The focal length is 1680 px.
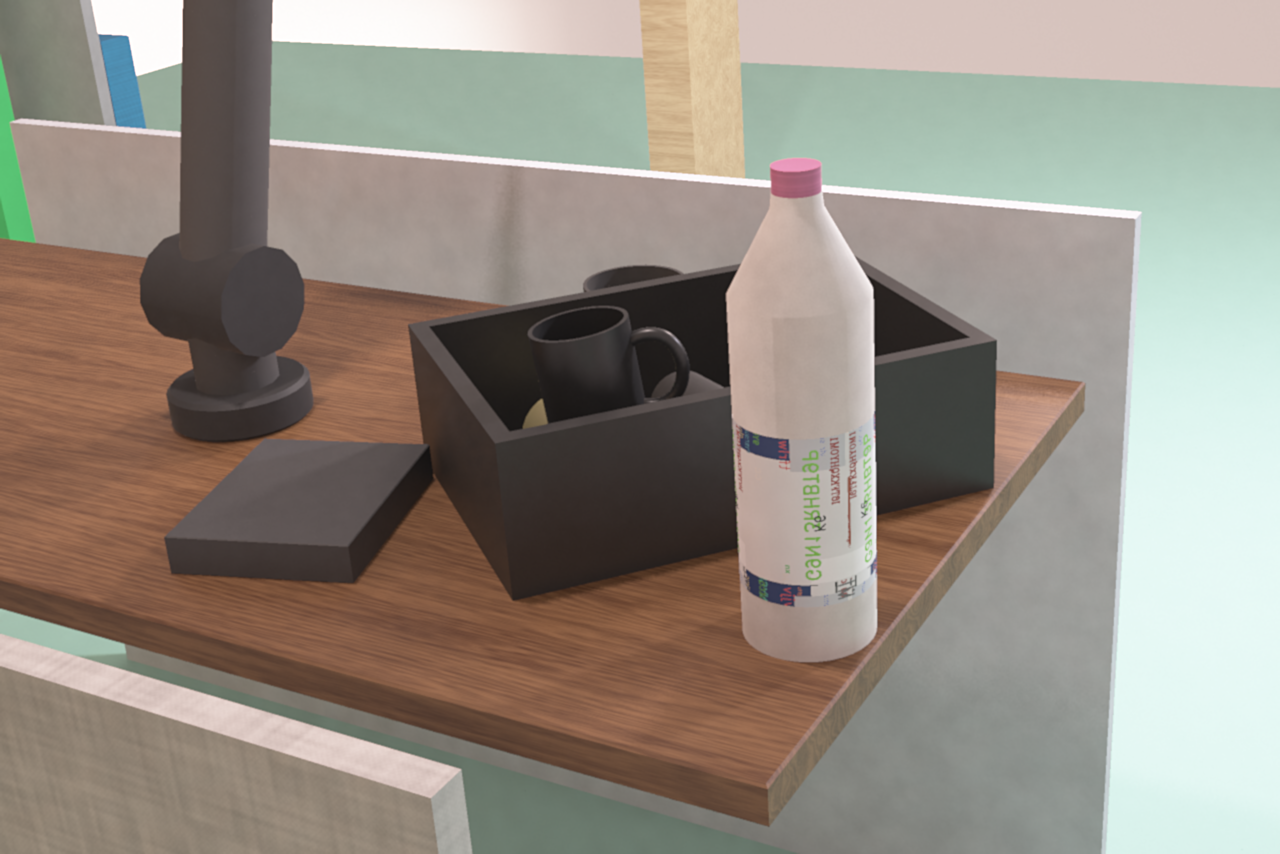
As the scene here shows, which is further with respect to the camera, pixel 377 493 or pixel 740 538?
pixel 377 493

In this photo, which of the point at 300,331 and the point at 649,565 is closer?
the point at 649,565

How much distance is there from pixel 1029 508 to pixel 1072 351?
6.82 inches

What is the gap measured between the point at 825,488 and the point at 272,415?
61.2cm

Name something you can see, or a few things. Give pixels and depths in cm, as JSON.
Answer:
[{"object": "bottle", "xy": [803, 429], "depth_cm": 100.1}]

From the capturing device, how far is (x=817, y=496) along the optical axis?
3.341 ft

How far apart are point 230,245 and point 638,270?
14.10 inches

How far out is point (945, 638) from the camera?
5.738 ft

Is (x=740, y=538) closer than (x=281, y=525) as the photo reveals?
Yes

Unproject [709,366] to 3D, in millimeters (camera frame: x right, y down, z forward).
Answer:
(59, -52, 1433)

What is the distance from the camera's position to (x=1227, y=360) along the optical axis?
323.7cm

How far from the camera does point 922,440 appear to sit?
123.4 cm

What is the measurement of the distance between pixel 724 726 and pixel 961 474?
346 millimetres

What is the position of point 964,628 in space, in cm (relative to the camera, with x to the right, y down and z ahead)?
(33.4, 20.8, 173.3)

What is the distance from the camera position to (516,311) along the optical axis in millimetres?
1354

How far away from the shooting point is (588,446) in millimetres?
1140

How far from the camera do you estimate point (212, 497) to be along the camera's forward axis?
50.27 inches

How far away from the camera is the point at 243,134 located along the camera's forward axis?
1.40m
